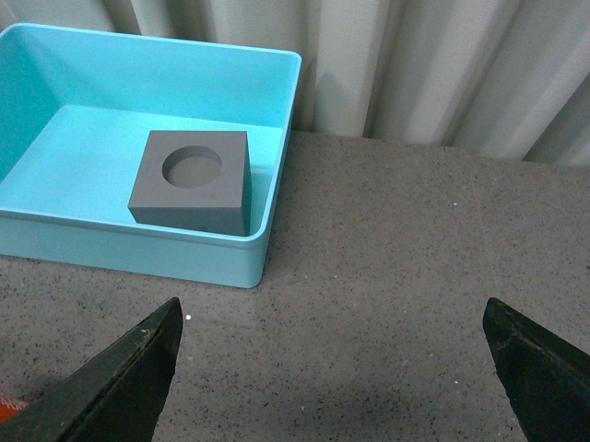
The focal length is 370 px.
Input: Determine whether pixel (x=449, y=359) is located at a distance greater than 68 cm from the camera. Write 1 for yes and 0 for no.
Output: 0
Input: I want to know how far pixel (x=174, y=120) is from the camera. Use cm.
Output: Roughly 45.8 cm
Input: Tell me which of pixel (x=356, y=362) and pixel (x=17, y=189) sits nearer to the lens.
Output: Pixel (x=356, y=362)
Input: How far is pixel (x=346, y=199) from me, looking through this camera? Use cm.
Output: Roughly 40.0 cm
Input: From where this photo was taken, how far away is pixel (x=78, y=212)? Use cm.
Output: Roughly 37.6 cm
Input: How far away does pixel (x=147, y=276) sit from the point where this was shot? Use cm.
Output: Roughly 33.8 cm
